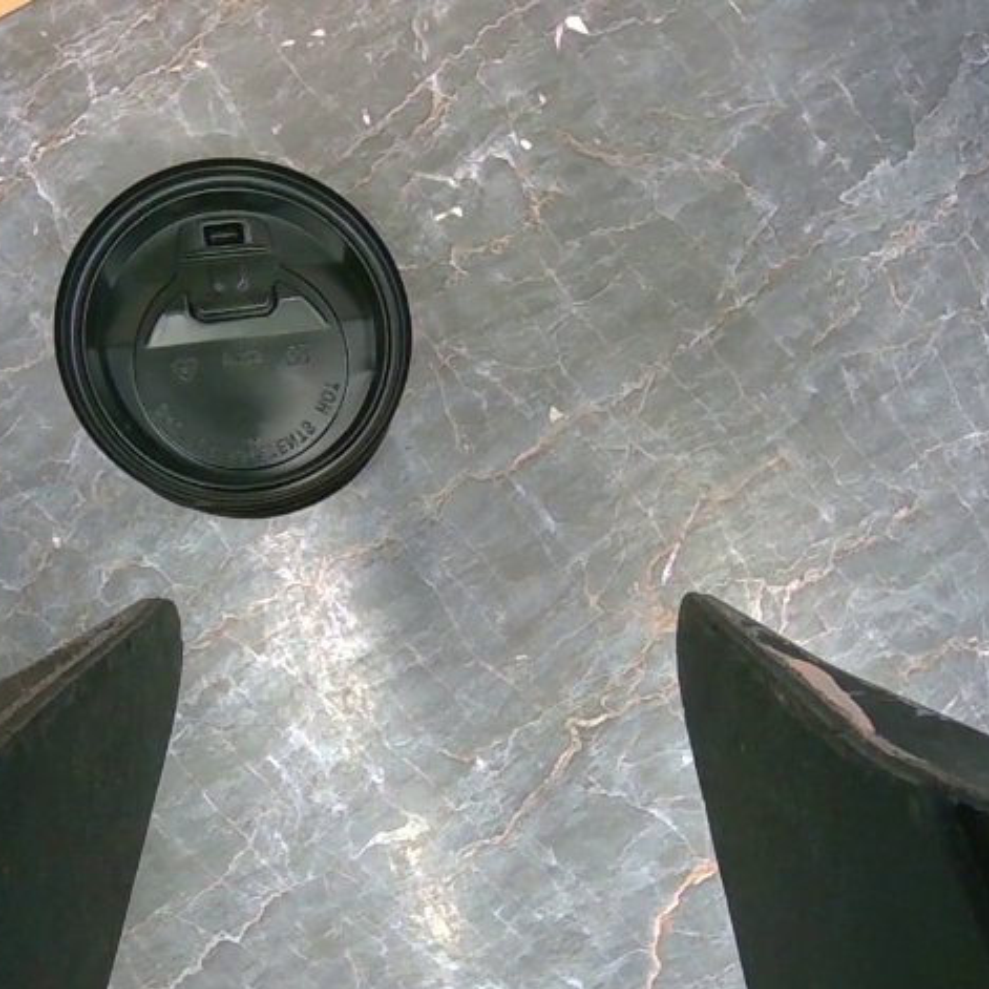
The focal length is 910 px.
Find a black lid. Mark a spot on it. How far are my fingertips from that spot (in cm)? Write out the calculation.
Where the fingertips would meet: pixel (424, 620), depth: about 14.9 cm
Black lid: pixel (234, 309), depth: about 24.9 cm
Forward = object depth - fingertip depth = 24.9 - 14.9 = 10.0 cm
Right of the fingertips: about -5.3 cm
Down from the fingertips: about -7.3 cm
Distance = sqrt(forward^2 + right^2 + down^2) = sqrt(10.0^2 + (-5.3)^2 + (-7.3)^2) = 13.5 cm
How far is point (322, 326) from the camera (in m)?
0.255
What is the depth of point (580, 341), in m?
0.302
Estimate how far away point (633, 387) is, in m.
0.302
